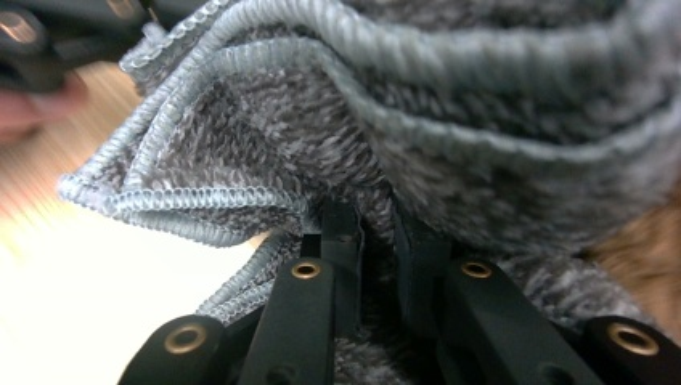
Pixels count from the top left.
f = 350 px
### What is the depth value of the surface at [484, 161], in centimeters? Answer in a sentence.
In camera coordinates, the surface at [484, 161] has a depth of 6.0 centimeters.

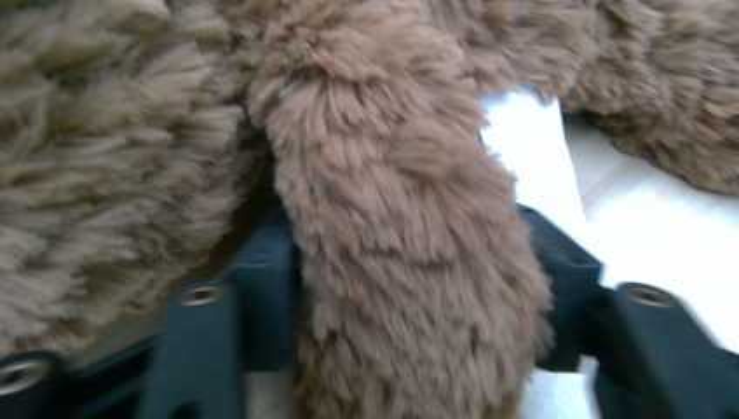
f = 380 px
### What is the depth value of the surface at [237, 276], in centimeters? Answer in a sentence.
In camera coordinates, the surface at [237, 276] has a depth of 7.4 centimeters.

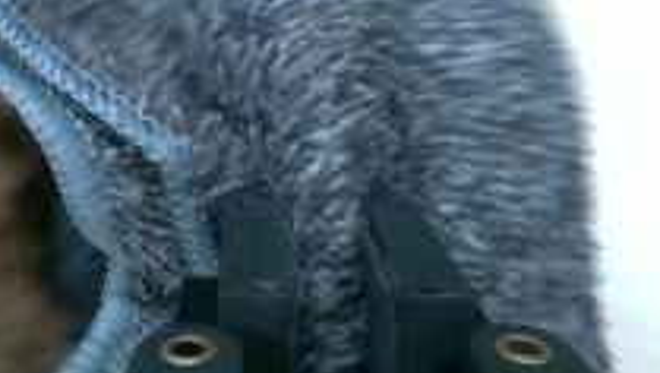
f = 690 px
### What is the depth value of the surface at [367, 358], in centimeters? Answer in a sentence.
In camera coordinates, the surface at [367, 358] has a depth of 9.2 centimeters.

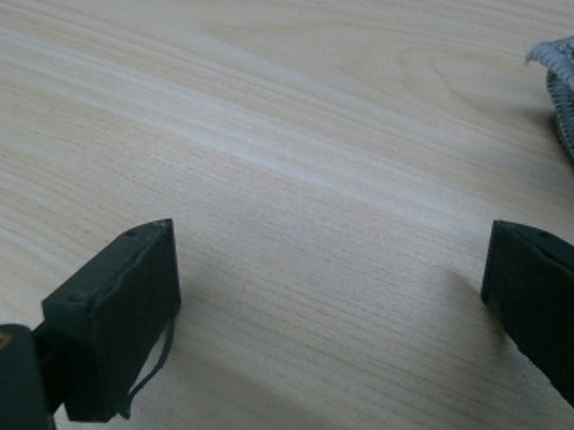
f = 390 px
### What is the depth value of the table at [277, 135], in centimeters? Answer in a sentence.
In camera coordinates, the table at [277, 135] has a depth of 13.1 centimeters.

